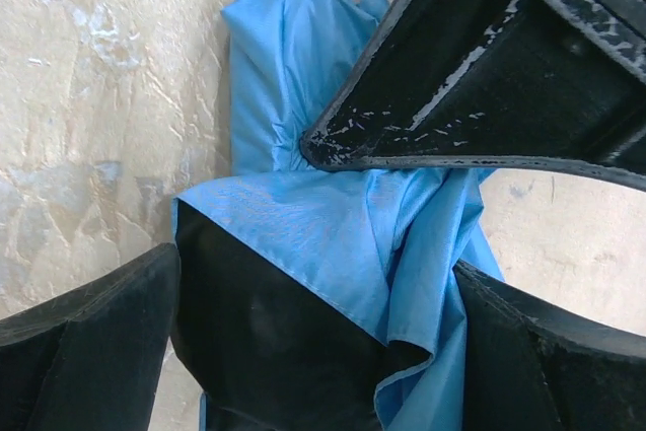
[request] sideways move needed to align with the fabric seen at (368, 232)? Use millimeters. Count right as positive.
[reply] 20
